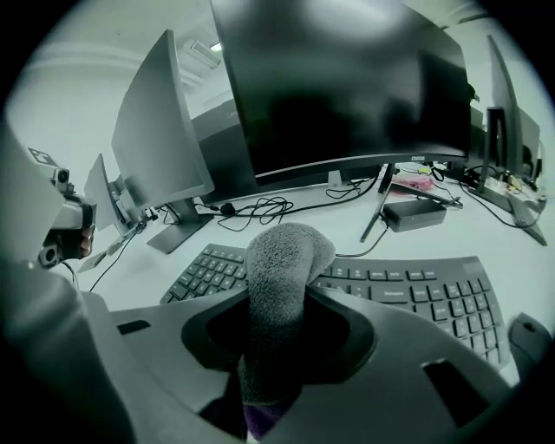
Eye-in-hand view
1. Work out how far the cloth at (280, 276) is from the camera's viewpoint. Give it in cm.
8.3cm
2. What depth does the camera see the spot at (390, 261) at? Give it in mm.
113mm
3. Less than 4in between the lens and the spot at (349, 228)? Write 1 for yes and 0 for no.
0
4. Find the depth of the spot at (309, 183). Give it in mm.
426mm
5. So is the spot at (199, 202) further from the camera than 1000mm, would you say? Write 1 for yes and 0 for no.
0
